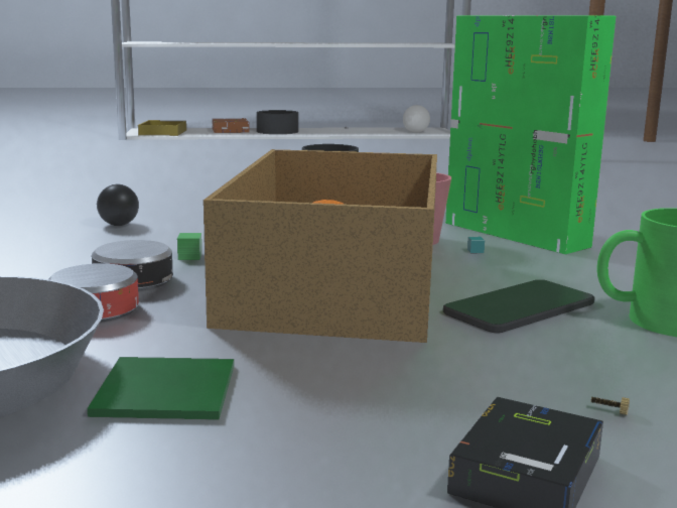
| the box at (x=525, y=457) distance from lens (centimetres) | 49.1 |
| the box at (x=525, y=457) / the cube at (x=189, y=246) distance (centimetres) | 56.6 |
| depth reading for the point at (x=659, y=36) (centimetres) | 191.8 |
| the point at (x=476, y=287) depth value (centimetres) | 88.7 |
